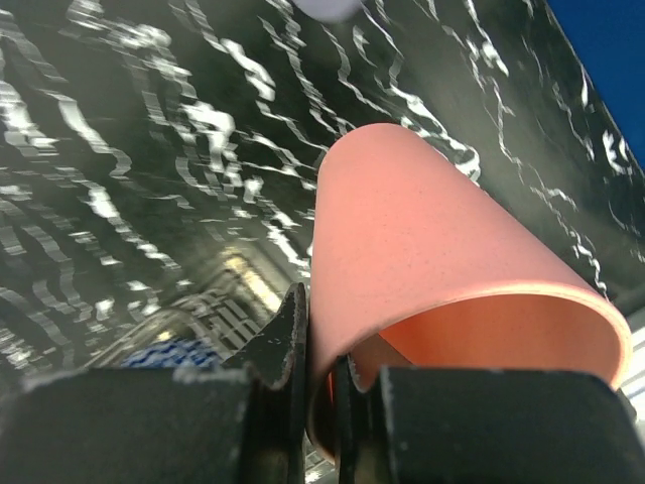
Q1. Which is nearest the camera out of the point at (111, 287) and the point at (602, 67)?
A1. point at (602, 67)

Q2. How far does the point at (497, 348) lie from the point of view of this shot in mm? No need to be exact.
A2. 134

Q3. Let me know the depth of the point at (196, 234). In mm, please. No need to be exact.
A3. 353

